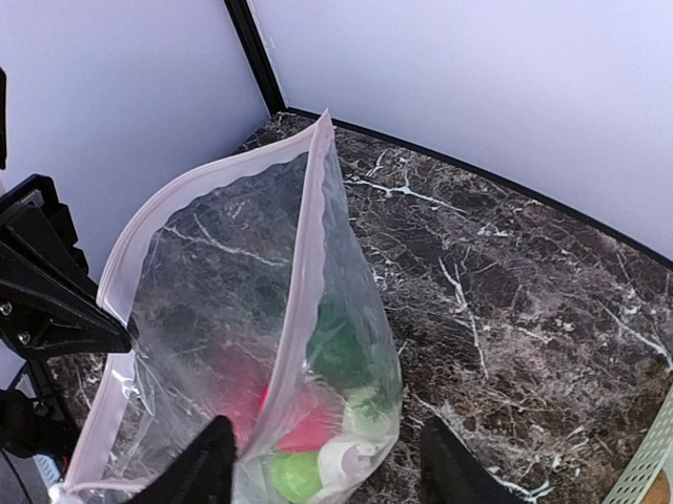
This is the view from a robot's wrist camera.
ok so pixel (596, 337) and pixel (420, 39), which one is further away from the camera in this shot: pixel (420, 39)
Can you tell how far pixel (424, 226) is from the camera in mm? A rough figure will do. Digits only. 494
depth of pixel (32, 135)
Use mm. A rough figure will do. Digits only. 404
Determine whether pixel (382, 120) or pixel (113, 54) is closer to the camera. pixel (113, 54)
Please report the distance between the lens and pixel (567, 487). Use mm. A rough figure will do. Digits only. 271
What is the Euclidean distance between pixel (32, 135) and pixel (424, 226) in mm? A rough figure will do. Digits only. 613
